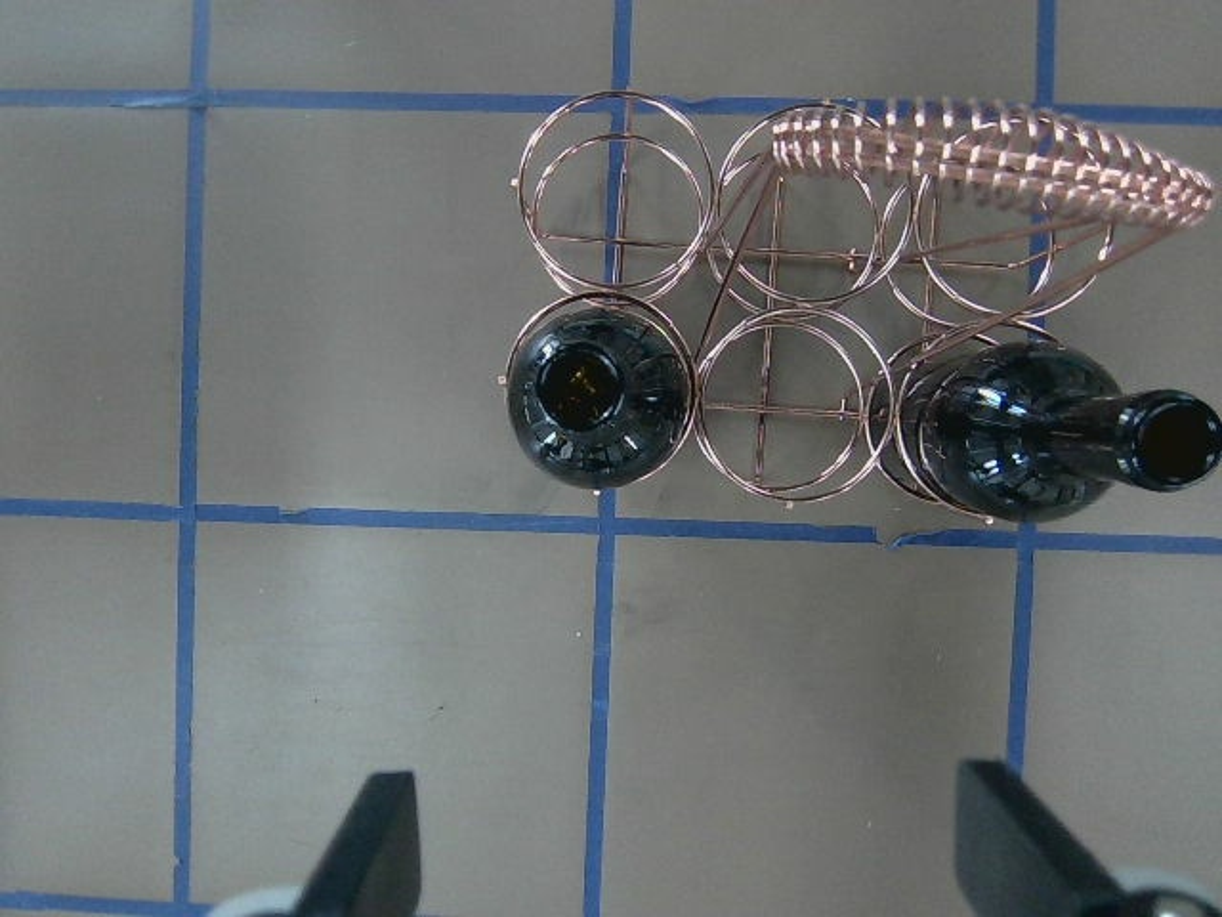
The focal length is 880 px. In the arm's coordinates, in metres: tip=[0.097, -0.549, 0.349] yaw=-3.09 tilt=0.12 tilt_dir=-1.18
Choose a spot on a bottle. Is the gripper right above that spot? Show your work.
Bottle: pixel (1020, 430)
Where the gripper would land: (664, 572)
Gap right in the picture: about 0.128 m
Gap up in the picture: about 0.070 m
Picture right, in the arm's axes = (cos(yaw), sin(yaw)) = (cos(-3.09), sin(-3.09)) = (-0.999, -0.052)
Picture up, in the arm's axes = (-sin(yaw), cos(yaw)) = (0.052, -0.999)
Move = gap right * picture right + gap up * picture up = 0.128 * (-0.999, -0.052) + 0.070 * (0.052, -0.999) = (-0.124, -0.077) m
New position = tip + move = (0.097, -0.549) + (-0.124, -0.077) = (-0.027, -0.626) m
Distance to move = sqrt((-0.124)^2 + (-0.077)^2) = 0.146 m
Lined up (within 0.02 m)? 0.146 >= 0.02, so no
